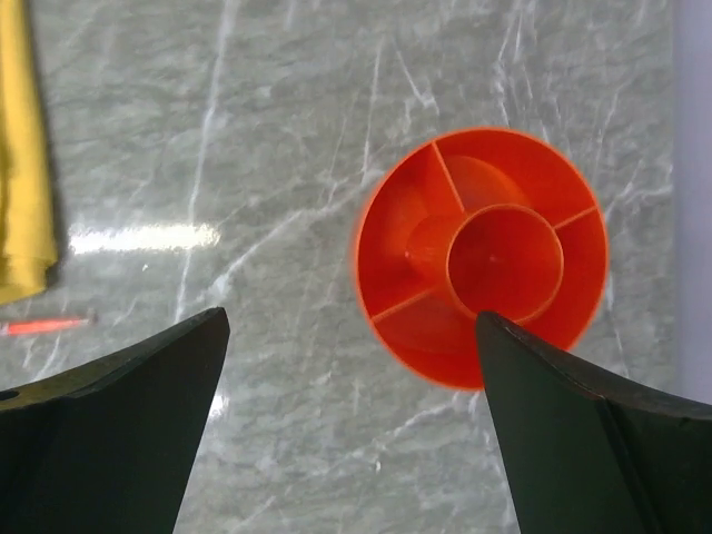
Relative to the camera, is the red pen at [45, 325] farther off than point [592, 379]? yes
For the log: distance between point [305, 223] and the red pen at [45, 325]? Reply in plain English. The distance is about 0.198 m.
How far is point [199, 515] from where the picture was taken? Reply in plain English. 0.330 m from the camera.
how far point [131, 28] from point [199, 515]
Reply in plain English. Estimated: 0.360 m.
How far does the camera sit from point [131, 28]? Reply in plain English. Around 0.302 m.
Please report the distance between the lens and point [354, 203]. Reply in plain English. I'd say 0.328 m.
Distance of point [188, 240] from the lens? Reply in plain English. 0.316 m, roughly.
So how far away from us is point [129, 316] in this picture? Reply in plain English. Around 0.315 m.
